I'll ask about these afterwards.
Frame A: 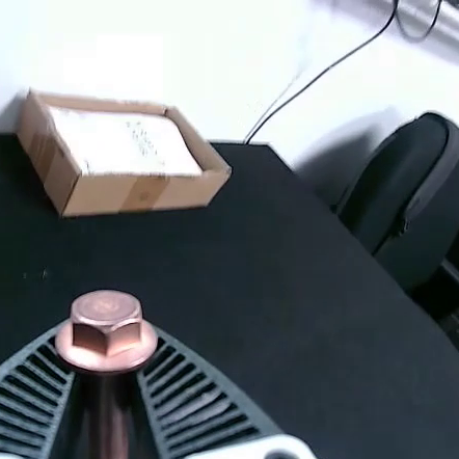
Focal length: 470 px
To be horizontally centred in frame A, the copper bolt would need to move right.
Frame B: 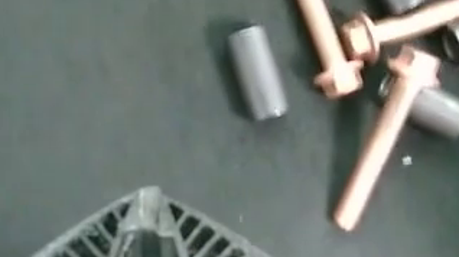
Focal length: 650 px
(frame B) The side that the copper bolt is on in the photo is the right.
